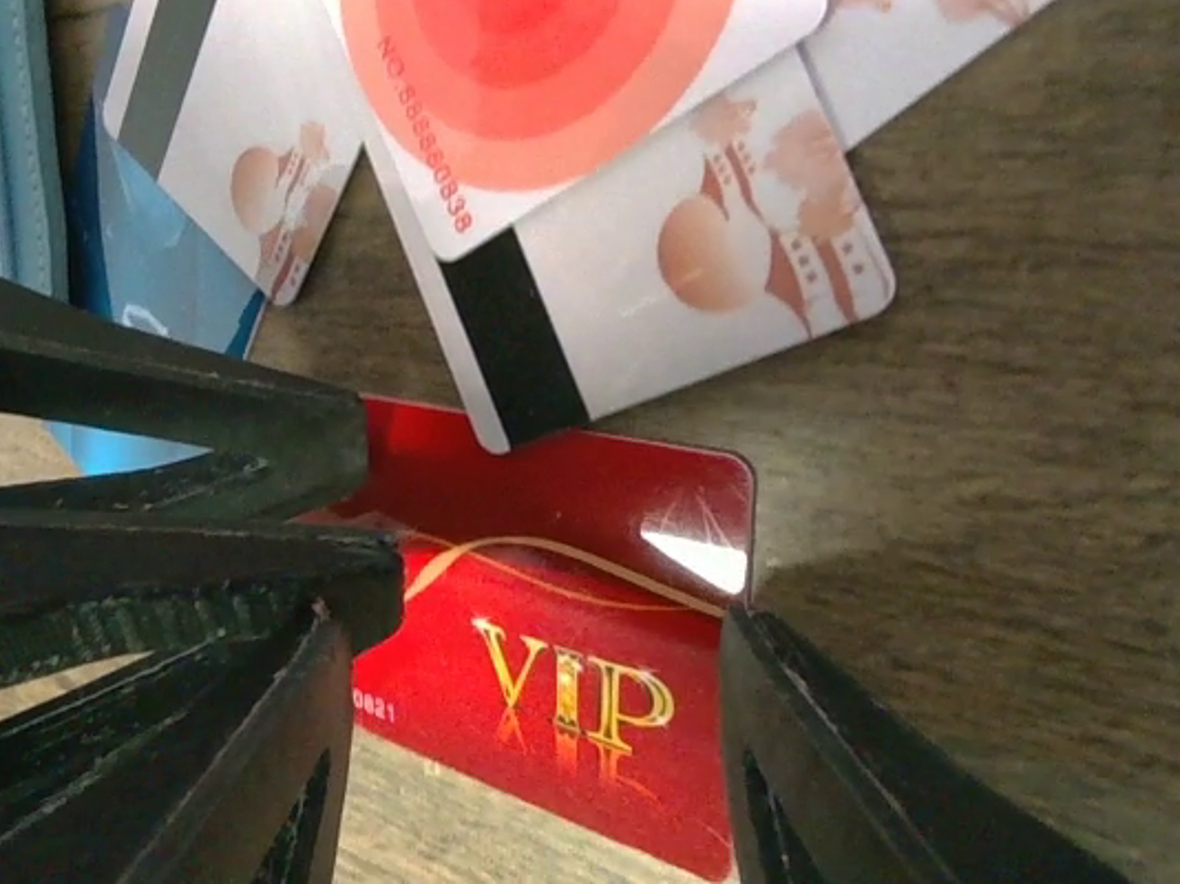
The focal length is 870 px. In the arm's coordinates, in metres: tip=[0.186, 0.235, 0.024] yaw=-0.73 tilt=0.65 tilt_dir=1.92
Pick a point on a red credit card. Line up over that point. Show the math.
Red credit card: pixel (577, 562)
Where the gripper would land: (601, 616)
Offset right in the picture: about -0.003 m
Offset up in the picture: about 0.007 m
Picture right, in the arm's axes = (cos(yaw), sin(yaw)) = (cos(-0.73), sin(-0.73)) = (0.745, -0.667)
Picture up, in the arm's axes = (-sin(yaw), cos(yaw)) = (0.667, 0.745)
Move = offset right * picture right + offset up * picture up = -0.003 * (0.745, -0.667) + 0.007 * (0.667, 0.745) = (0.002, 0.007) m
Goal = tip + move = (0.186, 0.235) + (0.002, 0.007) = (0.188, 0.242) m
Length of the move = sqrt(0.002^2 + 0.007^2) = 0.007 m
Already lined up (within 0.02 m)? 0.007 < 0.02, so yes
